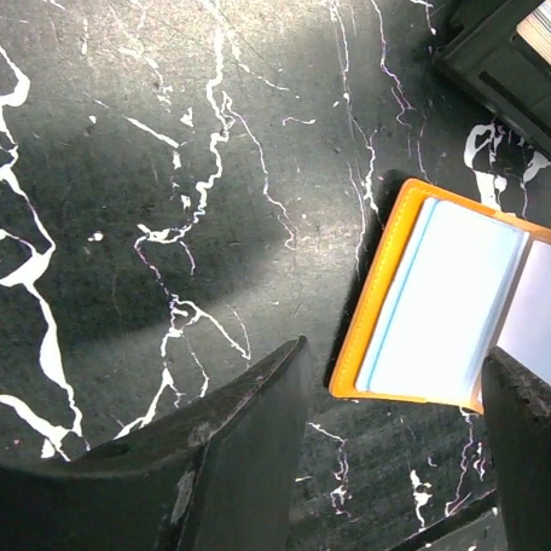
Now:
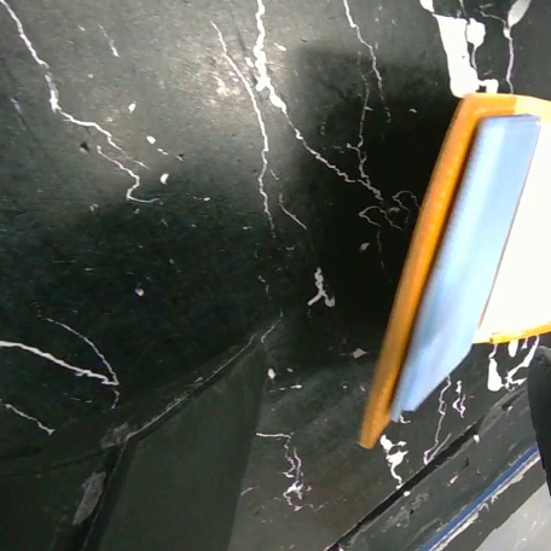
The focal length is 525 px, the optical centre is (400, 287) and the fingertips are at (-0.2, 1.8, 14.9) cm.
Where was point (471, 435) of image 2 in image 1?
[491, 506]
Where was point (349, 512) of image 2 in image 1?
[377, 537]
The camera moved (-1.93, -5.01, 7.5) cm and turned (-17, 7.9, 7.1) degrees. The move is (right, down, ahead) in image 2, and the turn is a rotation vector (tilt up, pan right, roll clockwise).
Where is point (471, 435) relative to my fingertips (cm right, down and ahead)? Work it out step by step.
In image 1: (491, 506)
Lens distortion: small
With the camera's turn undone = (491, 506) rotated by (17, -7.9, -7.1) degrees = (429, 330)
Parallax in y = 330 − 435 = -105 px
Pixels from centre = 330 − 287 = 43 px
Depth = (focal length × move down − pixels from centre × move ahead) ÷ parallax = (525 × (-5.01) − 43 × 7.5) ÷ (-105) = (-2630.25 − 322.5) ÷ (-105) = -2952.75 ÷ (-105) = 28.1 cm
Right of the camera = (x − centre x) × depth ÷ focal length = (471 − 400) × 28.1 ÷ 525 = 3.8 cm
Down from the camera = (y − centre y) × depth ÷ focal length = (435 − 287) × 28.1 ÷ 525 = 7.9 cm
From the fingertips = (right, down, depth) − fingertips = (3.8, 7.9, 28.1) − (-0.2, 1.8, 14.9) = (4.0, 6.1, 13.2) cm
Between the fingers? no
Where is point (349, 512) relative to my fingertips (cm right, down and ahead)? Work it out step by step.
In image 1: (377, 537)
Lens distortion: small
With the camera's turn undone = (377, 537) rotated by (17, -7.9, -7.1) degrees = (328, 372)
Parallax in y = 372 − 512 = -140 px
Pixels from centre = 372 − 287 = 85 px
Depth = (focal length × move down − pixels from centre × move ahead) ÷ parallax = (525 × (-5.01) − 85 × 7.5) ÷ (-140) = (-2630.25 − 637.5) ÷ (-140) = -3267.75 ÷ (-140) = 23.3 cm
Right of the camera = (x − centre x) × depth ÷ focal length = (349 − 400) × 23.3 ÷ 525 = -2.3 cm
Down from the camera = (y − centre y) × depth ÷ focal length = (512 − 287) × 23.3 ÷ 525 = 10.0 cm
From the fingertips = (right, down, depth) − fingertips = (-2.3, 10.0, 23.3) − (-0.2, 1.8, 14.9) = (-2.1, 8.2, 8.4) cm
Between the fingers? no
